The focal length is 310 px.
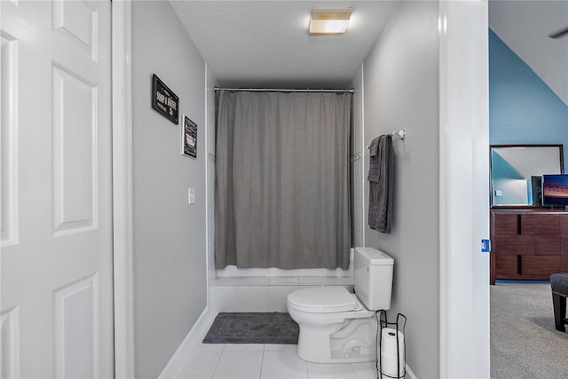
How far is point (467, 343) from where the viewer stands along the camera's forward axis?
1.37 meters

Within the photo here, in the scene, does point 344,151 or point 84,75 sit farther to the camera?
point 344,151

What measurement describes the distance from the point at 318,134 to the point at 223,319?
2.02m

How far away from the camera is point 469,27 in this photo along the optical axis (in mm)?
1364

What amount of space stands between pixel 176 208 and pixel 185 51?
44.6 inches

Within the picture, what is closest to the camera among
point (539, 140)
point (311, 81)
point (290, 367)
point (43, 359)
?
point (43, 359)

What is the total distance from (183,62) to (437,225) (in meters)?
1.92

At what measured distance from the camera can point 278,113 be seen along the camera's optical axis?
10.8 ft

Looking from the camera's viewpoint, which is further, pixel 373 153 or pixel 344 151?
pixel 344 151

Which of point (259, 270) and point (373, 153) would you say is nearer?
point (373, 153)

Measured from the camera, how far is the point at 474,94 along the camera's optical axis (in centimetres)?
137

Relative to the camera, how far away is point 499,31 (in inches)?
115

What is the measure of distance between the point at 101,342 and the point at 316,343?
131cm

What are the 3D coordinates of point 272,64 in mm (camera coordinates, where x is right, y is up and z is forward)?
(-109, 1142, 2840)

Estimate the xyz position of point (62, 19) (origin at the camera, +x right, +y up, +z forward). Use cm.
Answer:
(-77, 59, 109)

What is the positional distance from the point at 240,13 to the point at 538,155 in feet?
13.1

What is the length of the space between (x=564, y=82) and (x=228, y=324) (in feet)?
10.9

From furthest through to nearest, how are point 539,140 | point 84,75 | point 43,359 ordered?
point 539,140
point 84,75
point 43,359

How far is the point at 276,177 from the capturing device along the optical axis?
3.28 metres

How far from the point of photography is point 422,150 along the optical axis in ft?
5.32

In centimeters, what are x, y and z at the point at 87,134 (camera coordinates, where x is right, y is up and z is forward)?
(-77, 22, 122)

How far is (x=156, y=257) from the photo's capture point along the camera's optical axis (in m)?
1.71

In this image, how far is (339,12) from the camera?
2.00 m
